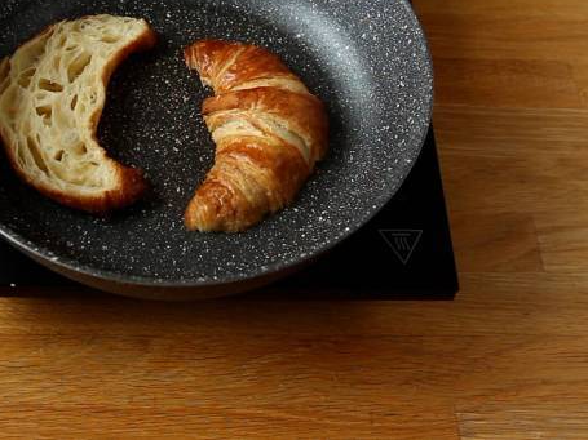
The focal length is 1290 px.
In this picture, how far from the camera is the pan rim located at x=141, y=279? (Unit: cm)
approximately 63.6 centimeters
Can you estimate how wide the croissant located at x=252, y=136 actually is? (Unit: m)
approximately 0.066 meters
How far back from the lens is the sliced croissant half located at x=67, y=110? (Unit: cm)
approximately 75.7 centimeters
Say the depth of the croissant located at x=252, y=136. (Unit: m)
approximately 0.723 meters
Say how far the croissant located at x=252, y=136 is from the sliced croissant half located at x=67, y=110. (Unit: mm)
approximately 113 millimeters
